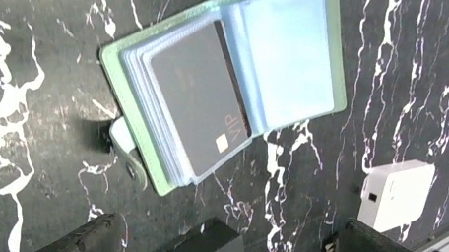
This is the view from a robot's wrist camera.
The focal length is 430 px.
Please report the left/right offset of the card holder @ x=288, y=52 from the gripper. -> 3.8 cm to the right.
Please report the left/right offset of the white box @ x=398, y=194 from the gripper. -> 18.2 cm to the right.
From this vantage point, how far off is the white box @ x=398, y=194? -> Around 46.3 cm.
How far is the card holder @ x=288, y=52 in front of your fingers, counting only the direction they point? -> Around 15.9 cm.
